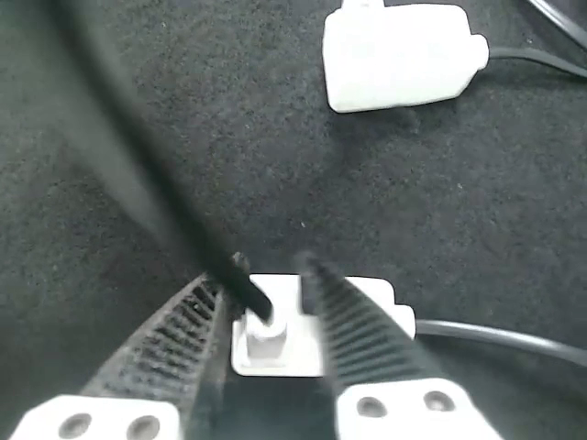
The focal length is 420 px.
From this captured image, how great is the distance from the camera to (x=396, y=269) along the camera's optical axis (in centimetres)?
14.6

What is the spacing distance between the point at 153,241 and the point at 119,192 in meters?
0.022

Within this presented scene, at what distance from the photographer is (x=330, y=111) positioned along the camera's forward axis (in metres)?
0.158

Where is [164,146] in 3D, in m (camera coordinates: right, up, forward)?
(-0.046, 0.025, 0.156)

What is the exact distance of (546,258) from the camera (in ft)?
0.480

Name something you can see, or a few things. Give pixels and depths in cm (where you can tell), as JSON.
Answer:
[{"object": "white two-prong plug", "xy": [266, 336], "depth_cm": 11.2}, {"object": "white outlet socket", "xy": [379, 292]}]

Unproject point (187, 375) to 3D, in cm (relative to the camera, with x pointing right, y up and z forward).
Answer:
(-2.0, -3.3, 8.5)

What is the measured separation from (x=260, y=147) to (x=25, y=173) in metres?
0.087

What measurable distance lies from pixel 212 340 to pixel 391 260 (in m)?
0.075

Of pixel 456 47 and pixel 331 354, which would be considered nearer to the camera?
pixel 331 354

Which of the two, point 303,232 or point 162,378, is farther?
point 303,232

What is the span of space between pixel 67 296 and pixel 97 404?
82 millimetres

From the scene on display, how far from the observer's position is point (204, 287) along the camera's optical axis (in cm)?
11.4

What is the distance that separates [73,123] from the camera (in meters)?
0.158

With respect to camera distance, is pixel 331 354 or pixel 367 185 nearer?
pixel 331 354

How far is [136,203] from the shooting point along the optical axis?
15.2cm

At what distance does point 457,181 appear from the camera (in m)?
0.152

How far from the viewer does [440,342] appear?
141mm
